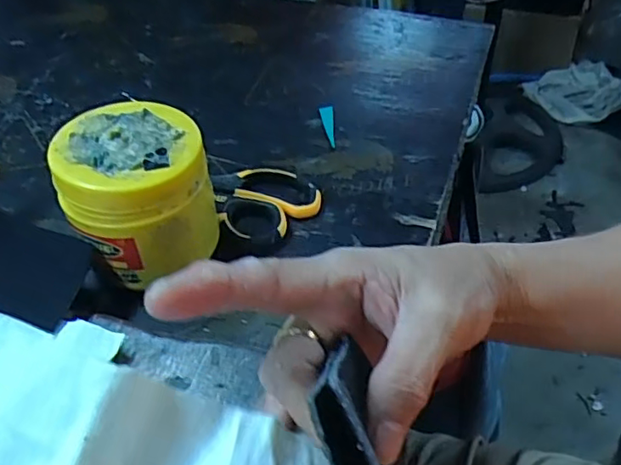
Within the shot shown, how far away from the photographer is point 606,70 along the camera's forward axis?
5.740 feet

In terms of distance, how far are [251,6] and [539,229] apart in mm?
1008

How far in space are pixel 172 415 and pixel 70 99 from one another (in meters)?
0.464

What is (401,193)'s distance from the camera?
0.469 m

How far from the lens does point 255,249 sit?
428 mm

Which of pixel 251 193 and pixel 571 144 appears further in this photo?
pixel 571 144

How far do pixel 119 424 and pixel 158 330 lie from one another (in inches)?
7.76

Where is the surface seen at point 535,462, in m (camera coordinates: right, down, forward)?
(0.177, 0.180, 0.467)

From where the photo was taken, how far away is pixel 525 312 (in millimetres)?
289

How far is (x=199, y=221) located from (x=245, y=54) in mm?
311

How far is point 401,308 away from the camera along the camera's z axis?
0.238m

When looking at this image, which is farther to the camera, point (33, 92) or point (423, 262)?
point (33, 92)

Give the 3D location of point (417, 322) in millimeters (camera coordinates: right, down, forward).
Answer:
(42, 35, 231)

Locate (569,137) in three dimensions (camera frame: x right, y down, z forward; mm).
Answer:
(714, -261, 1642)

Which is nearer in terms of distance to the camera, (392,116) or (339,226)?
(339,226)

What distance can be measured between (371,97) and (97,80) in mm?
281

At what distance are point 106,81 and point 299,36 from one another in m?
0.214

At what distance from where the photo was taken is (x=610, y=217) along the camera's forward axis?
1.500 meters

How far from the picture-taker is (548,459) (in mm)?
472

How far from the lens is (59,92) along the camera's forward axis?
60.2 cm

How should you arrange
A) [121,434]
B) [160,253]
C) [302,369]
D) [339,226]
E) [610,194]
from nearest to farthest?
[121,434], [302,369], [160,253], [339,226], [610,194]

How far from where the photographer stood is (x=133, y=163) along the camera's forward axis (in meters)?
0.356

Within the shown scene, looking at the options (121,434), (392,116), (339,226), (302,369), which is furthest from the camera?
(392,116)
